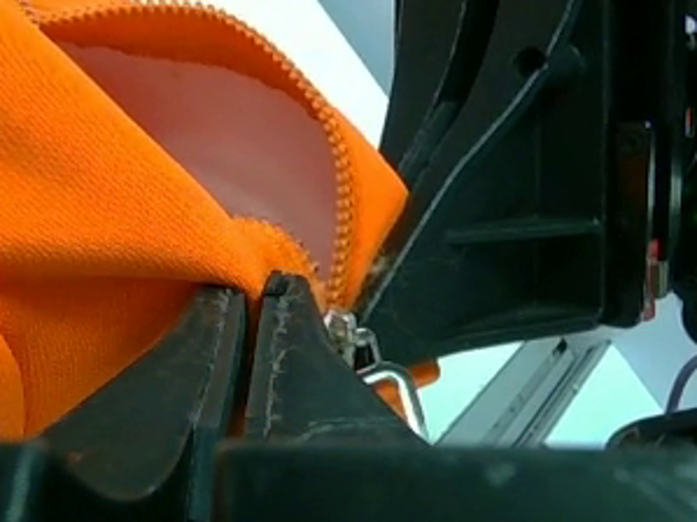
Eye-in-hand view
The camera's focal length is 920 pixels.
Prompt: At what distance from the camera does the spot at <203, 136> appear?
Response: That's 6.5 in.

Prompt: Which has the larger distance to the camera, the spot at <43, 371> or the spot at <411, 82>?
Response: The spot at <411, 82> is more distant.

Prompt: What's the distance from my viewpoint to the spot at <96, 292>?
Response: That's 5.3 in.

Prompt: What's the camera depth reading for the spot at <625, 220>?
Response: 8.8 in or so.

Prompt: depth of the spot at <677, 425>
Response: 18.8 in, roughly.

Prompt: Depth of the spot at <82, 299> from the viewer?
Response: Depth: 5.3 in.

